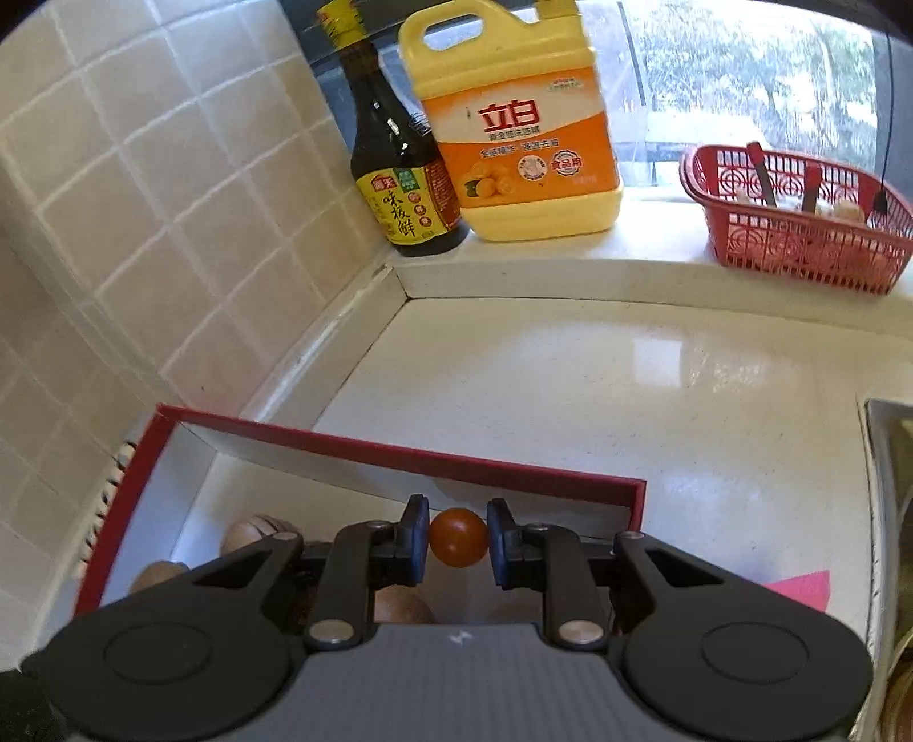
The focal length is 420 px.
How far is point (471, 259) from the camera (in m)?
0.38
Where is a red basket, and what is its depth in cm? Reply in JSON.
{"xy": [799, 223], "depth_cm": 19.5}
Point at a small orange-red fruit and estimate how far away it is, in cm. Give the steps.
Position in the image: (458, 537)
Edge pixels: (458, 507), (458, 568)
Apparent span = 568 − 507 = 61 px
Actual span ≈ 1.9 cm
Depth = focal length × actual span ÷ apparent span = 420 × 1.9 ÷ 61 = 13.1 cm
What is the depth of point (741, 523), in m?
0.19
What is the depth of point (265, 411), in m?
0.32
